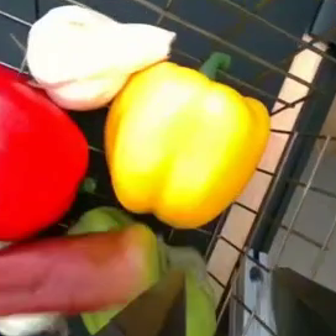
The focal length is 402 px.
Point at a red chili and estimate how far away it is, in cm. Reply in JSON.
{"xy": [32, 277], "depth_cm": 18.3}
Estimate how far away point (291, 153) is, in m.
0.277
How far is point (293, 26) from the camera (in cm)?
25.5
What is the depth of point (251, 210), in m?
0.254
